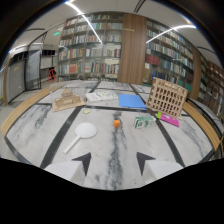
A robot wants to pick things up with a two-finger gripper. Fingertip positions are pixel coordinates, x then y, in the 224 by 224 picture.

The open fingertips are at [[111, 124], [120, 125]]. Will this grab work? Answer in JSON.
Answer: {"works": true}

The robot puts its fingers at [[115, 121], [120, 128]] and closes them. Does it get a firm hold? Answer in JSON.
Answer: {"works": true}

